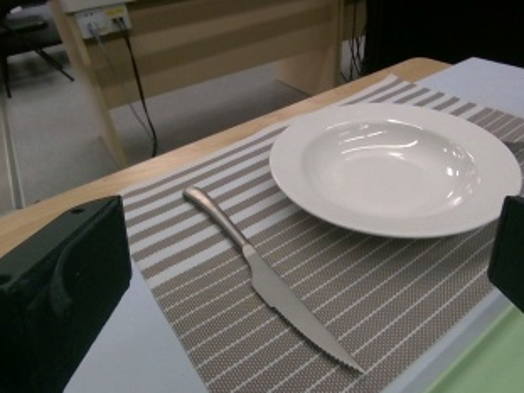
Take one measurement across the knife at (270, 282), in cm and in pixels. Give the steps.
Real size ≈ 2.1 cm
Endpoints: (258, 294), (279, 275)
Size in pixels = sqrt((279 - 258)^2 + (294 - 275)^2) = 28 px
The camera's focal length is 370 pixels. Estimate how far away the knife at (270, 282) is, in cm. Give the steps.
Distance from the camera = focal length * real size / size in pixels = 370 * 2.1 / 28 = 27.8 cm
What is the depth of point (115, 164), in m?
1.77
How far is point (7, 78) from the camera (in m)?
2.84
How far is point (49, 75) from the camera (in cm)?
294.2
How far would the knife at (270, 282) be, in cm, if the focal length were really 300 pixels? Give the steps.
Distance from the camera = focal length * real size / size in pixels = 300 * 2.1 / 28 = 22.5 cm
